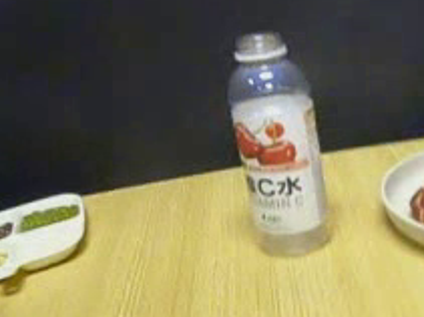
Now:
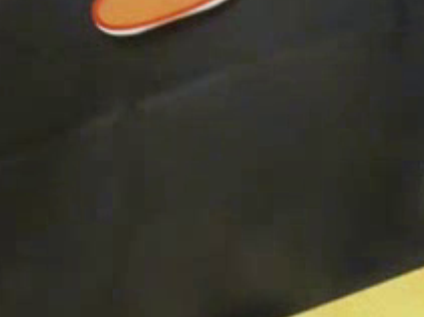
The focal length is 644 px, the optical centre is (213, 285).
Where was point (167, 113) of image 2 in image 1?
out of view
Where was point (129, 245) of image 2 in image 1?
[364, 33]
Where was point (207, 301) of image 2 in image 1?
[417, 104]
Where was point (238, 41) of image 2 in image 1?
out of view
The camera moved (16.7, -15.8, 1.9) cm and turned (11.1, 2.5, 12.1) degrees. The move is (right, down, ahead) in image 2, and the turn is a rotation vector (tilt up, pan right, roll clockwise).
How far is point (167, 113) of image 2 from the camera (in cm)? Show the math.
Same point in image 1: out of view, so can't triangulate
Depth by eye ~ 61.1 cm
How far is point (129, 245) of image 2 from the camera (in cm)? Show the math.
Same point in image 1: (364, 33)
Lens distortion: too large to triangulate
Depth by eye ~ 67.0 cm
